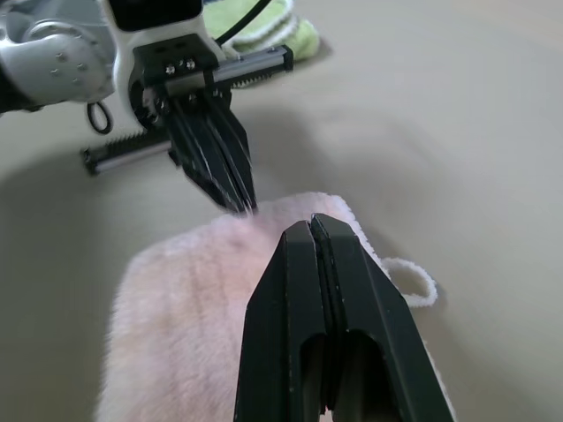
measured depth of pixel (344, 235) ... 3.0 inches
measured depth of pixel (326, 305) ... 2.5 inches
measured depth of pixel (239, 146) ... 6.1 inches
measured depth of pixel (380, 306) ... 2.5 inches
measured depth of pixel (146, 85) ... 6.4 inches
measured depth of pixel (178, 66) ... 6.6 inches
